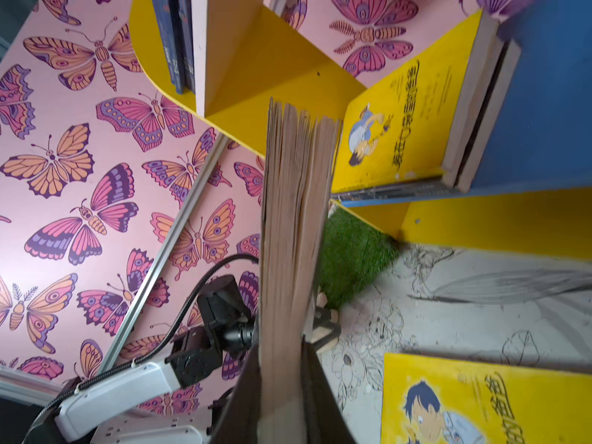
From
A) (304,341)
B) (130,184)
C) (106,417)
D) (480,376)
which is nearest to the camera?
(304,341)

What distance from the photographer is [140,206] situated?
686 mm

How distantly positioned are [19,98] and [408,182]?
0.920 metres

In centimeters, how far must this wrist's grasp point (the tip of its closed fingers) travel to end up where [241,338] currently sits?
36.5

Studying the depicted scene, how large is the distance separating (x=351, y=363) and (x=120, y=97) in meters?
0.832

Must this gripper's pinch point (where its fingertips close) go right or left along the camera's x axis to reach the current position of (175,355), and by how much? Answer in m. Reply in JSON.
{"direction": "left", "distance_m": 0.189}

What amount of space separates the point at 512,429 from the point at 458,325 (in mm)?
106

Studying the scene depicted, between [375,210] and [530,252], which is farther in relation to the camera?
[375,210]

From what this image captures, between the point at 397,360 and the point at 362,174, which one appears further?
the point at 397,360

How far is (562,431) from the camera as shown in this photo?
0.715ft

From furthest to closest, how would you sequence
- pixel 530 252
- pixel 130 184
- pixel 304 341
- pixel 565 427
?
1. pixel 130 184
2. pixel 530 252
3. pixel 565 427
4. pixel 304 341

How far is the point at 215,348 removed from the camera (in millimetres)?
410

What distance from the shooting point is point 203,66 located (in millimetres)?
233

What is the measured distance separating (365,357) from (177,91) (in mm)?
485

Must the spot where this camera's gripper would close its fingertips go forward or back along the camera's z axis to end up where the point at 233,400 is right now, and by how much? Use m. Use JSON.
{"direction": "back", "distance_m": 0.031}

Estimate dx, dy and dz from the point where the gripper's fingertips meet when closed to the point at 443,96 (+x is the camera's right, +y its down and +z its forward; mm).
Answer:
(142, -157, 141)

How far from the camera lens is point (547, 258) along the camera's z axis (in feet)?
0.941

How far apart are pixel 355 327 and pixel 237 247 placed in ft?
1.419

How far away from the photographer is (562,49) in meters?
0.215

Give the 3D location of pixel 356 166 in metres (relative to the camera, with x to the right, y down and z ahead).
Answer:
(0.081, -0.071, 0.346)

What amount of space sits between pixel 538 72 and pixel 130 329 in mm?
900

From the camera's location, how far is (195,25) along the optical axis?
18.8cm

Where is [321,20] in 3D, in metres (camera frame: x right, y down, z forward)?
(0.053, -0.409, 0.537)

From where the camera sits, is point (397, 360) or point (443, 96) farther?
point (397, 360)

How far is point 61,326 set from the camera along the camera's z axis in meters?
0.640

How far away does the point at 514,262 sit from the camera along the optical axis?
1.023 ft

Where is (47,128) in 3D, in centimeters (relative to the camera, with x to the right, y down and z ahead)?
(-65.3, -23.1, 60.8)
